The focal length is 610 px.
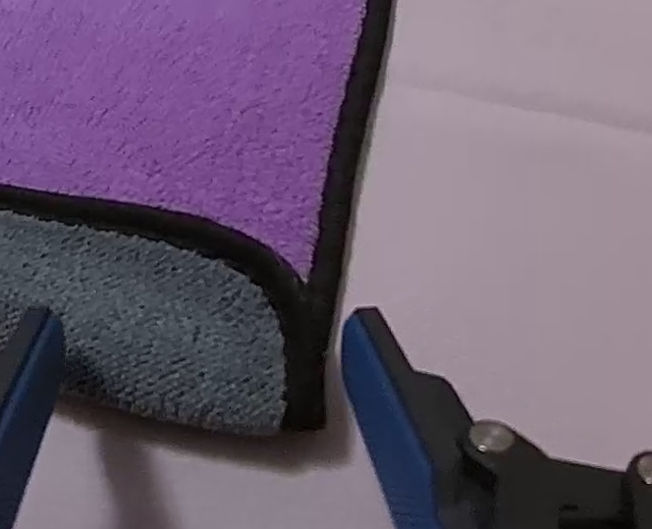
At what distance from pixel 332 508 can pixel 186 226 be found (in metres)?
0.076

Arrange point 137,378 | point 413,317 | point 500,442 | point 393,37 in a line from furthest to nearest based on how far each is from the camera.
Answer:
1. point 393,37
2. point 413,317
3. point 137,378
4. point 500,442

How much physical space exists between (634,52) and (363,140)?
103mm

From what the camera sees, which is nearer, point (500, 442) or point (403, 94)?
point (500, 442)

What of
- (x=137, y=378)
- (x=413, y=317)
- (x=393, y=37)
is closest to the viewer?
(x=137, y=378)

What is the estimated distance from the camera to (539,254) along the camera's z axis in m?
0.153

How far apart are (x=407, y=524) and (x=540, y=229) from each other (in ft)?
0.313

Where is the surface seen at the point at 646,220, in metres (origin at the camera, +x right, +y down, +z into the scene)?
(0.094, -0.009, 0.157)

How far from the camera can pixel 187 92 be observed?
161 mm

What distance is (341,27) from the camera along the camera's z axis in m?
0.169

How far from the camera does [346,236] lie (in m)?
0.151

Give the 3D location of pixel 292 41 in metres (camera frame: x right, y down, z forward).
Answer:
(-0.009, -0.065, 0.167)

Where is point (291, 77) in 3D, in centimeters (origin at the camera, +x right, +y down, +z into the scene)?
(-0.9, -5.3, 16.3)

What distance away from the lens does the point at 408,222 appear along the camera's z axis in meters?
0.155

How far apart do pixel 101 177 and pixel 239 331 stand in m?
0.059

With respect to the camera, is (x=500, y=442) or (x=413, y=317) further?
(x=413, y=317)

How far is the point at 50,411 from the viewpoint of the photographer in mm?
104

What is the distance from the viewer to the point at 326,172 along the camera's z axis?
0.155m

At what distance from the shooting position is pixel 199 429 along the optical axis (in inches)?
5.39

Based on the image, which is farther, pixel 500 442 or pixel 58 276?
pixel 58 276

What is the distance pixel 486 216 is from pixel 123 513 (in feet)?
0.384

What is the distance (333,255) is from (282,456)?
0.164 feet

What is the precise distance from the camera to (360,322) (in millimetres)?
117
